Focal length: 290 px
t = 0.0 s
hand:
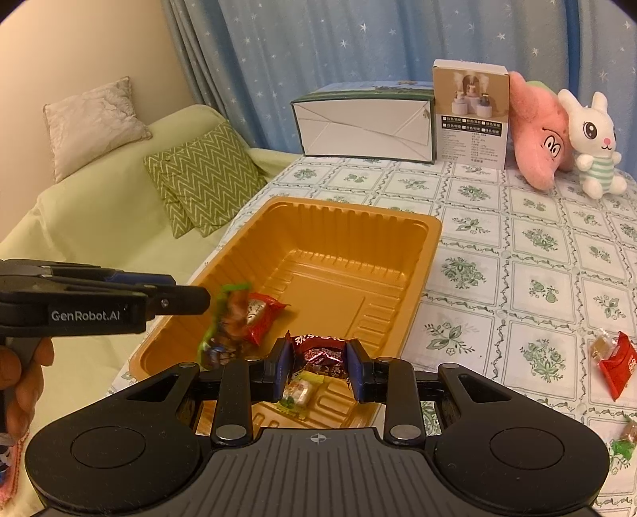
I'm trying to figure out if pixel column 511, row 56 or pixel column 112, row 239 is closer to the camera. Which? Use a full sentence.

Between pixel column 112, row 239 and pixel column 511, row 56, the nearer to the camera turns out to be pixel column 511, row 56.

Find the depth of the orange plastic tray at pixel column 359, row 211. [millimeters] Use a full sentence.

From where the picture was taken, the orange plastic tray at pixel column 359, row 211 is about 321 mm away.

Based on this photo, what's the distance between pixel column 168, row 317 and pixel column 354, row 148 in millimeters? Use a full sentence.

Pixel column 354, row 148 lies at a distance from pixel column 168, row 317 of about 455 mm.

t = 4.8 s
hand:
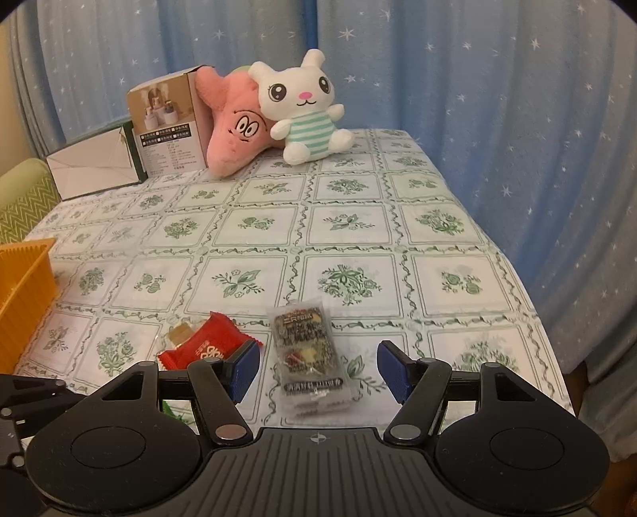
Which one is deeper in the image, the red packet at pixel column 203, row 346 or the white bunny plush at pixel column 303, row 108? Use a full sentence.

Of the white bunny plush at pixel column 303, row 108 and the red packet at pixel column 203, row 346, the one sitting further away is the white bunny plush.

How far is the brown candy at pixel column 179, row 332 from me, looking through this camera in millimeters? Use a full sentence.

The range from the camera to the brown candy at pixel column 179, row 332 is 218 mm.

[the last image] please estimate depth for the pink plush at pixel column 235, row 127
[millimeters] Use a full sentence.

The pink plush at pixel column 235, row 127 appears at a camera distance of 432 mm.

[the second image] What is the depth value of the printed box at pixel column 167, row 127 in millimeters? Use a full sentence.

Judging by eye, the printed box at pixel column 167, row 127 is 430 mm from the camera.

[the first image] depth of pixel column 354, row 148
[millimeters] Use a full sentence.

The picture puts pixel column 354, row 148 at a depth of 539 mm.

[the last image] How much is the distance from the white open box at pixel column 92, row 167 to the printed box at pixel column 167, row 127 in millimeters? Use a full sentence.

The actual distance between the white open box at pixel column 92, row 167 and the printed box at pixel column 167, row 127 is close to 201 mm.

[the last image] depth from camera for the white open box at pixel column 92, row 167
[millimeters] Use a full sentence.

The camera is separated from the white open box at pixel column 92, row 167 by 450 mm.

